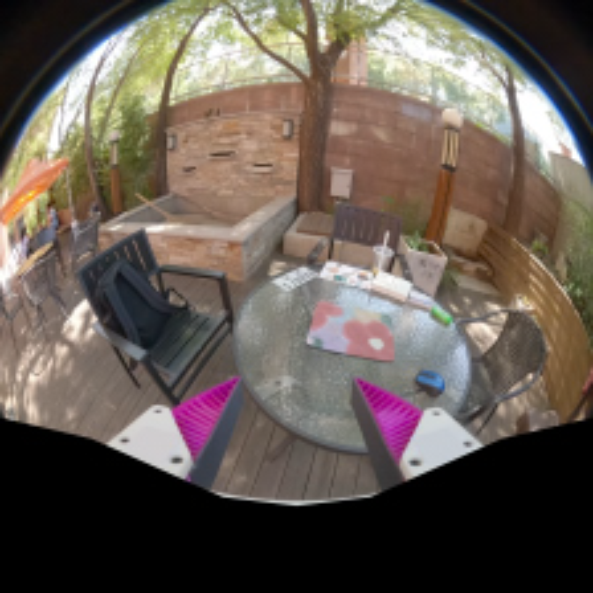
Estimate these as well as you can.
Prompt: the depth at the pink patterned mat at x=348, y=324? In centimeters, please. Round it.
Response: 70 cm

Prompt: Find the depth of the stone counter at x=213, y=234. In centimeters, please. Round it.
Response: 197 cm

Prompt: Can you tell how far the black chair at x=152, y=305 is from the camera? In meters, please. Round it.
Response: 0.96 m

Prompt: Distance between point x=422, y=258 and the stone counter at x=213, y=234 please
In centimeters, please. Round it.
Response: 190 cm

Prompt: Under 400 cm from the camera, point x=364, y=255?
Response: yes

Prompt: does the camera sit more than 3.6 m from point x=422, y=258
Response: no

